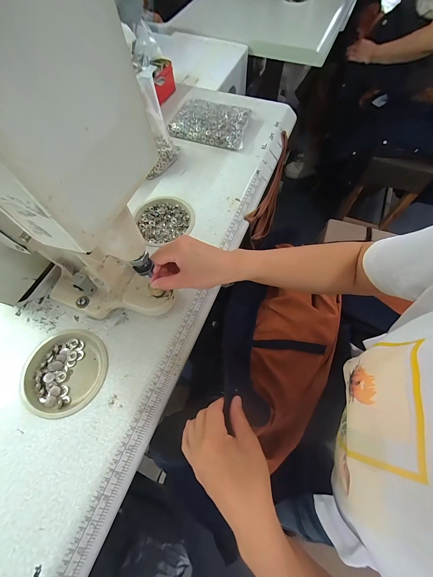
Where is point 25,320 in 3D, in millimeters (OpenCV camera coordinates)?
(-306, 52, 392)

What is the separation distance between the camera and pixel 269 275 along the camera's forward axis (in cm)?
34.2

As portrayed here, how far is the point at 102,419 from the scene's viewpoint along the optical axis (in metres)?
0.33

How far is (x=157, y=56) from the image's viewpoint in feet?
2.02

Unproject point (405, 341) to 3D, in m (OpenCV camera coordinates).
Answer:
(0.175, 0.049, 0.226)

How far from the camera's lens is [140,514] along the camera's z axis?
0.76m

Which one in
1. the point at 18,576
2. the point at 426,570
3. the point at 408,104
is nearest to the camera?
the point at 426,570

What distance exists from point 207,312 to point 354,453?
0.26 metres

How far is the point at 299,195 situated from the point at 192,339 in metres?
1.14

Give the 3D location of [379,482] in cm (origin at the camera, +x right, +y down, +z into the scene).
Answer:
(13.0, 15.5, 19.6)

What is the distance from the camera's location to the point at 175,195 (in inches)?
19.64

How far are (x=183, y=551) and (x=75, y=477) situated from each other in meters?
0.68

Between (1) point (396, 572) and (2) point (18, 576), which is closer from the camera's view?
(1) point (396, 572)

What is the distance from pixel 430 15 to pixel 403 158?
1.507 ft

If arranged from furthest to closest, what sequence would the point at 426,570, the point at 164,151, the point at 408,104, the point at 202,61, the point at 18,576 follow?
the point at 408,104
the point at 202,61
the point at 164,151
the point at 18,576
the point at 426,570

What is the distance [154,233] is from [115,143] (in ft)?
1.03

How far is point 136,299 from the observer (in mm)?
374

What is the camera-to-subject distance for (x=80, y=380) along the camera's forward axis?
0.36 metres

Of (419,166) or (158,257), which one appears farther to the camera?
(419,166)

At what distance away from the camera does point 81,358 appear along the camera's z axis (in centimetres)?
37.8

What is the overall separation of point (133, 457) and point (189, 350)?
0.15m

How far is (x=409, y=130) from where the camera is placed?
0.86 meters
